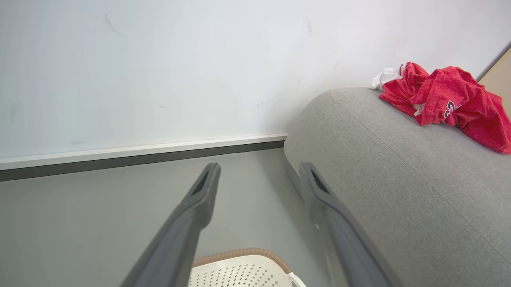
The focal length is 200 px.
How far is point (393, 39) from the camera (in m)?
0.640
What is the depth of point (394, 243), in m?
0.342
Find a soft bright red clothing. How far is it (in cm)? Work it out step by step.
Pixel: (451, 95)
Edges: (445, 123), (464, 70)
Apparent span = sqrt((464 - 445)**2 + (123 - 70)**2) = 56 px
Real span ~ 11.2 cm
Depth = focal length * real span / apparent span = 200 * 11.2 / 56 = 40.0 cm
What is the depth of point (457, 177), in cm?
31.8
